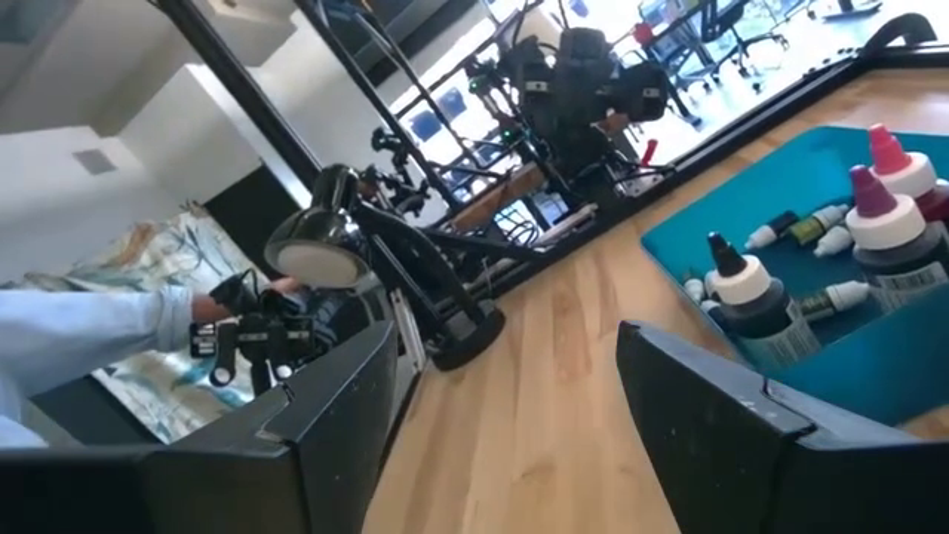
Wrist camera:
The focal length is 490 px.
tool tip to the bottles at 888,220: 22.1 cm.
